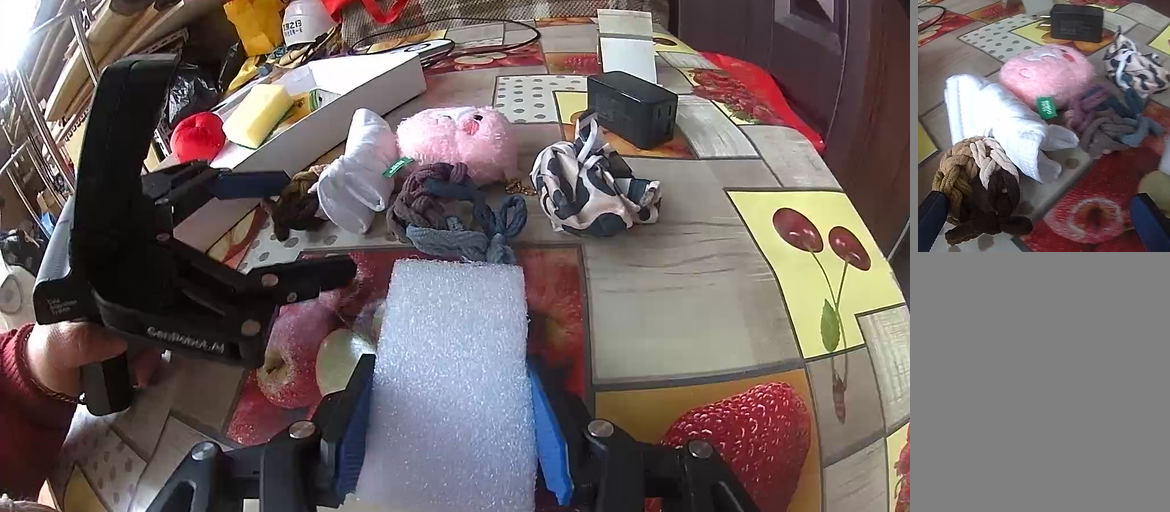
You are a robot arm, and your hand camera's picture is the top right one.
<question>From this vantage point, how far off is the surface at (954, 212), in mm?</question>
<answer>approximately 100 mm</answer>
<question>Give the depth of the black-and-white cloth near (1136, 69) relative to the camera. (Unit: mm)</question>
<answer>approximately 157 mm</answer>
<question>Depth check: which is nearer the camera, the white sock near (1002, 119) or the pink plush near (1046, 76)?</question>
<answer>the white sock</answer>
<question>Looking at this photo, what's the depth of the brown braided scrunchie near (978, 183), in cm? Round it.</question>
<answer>approximately 12 cm</answer>
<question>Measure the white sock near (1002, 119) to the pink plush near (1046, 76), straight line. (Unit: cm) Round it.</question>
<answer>approximately 5 cm</answer>
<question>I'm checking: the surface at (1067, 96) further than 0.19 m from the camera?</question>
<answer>no</answer>
